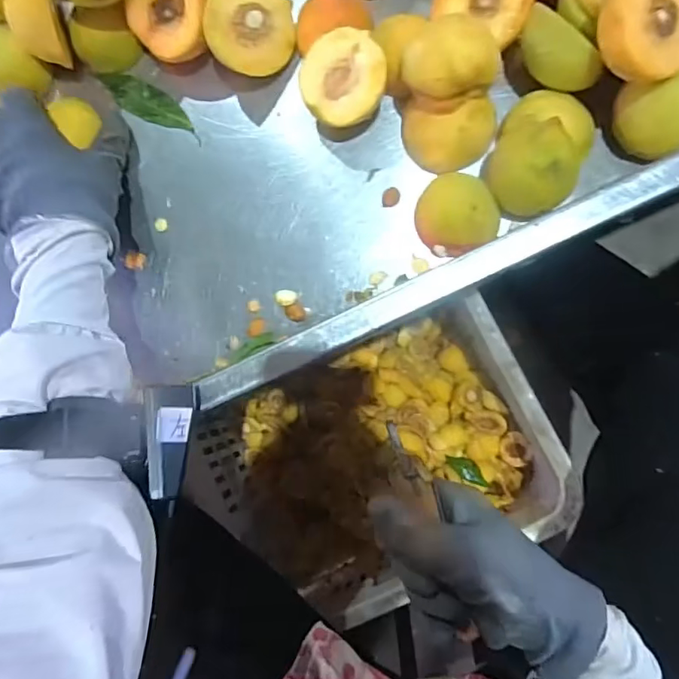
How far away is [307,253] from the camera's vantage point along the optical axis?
1.305 feet

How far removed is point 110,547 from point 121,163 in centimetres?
29.3

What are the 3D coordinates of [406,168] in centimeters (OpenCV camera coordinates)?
(5.1, -13.0, 38.7)

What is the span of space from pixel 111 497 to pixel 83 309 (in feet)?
0.42

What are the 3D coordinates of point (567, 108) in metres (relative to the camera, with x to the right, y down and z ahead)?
(0.153, -0.155, 0.341)

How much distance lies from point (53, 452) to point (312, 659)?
268 millimetres

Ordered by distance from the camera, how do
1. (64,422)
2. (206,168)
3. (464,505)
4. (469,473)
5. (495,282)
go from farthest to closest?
(495,282) → (469,473) → (206,168) → (464,505) → (64,422)

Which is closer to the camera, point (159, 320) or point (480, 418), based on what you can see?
point (159, 320)

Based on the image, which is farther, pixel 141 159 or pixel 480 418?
pixel 480 418

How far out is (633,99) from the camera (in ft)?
1.09

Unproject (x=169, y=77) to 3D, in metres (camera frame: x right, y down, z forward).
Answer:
(-0.138, -0.214, 0.417)

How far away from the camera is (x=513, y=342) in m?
0.76

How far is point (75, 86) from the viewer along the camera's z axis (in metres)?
0.43

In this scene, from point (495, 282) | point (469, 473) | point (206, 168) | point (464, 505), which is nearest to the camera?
point (464, 505)

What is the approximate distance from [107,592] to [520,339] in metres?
0.64

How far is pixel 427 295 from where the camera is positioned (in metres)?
0.34

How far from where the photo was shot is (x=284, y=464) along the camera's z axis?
64.8cm

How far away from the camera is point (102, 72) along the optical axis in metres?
0.42

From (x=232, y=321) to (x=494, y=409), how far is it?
307mm

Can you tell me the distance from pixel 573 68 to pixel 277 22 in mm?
215

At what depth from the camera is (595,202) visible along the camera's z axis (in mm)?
321

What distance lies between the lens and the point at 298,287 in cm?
39.5
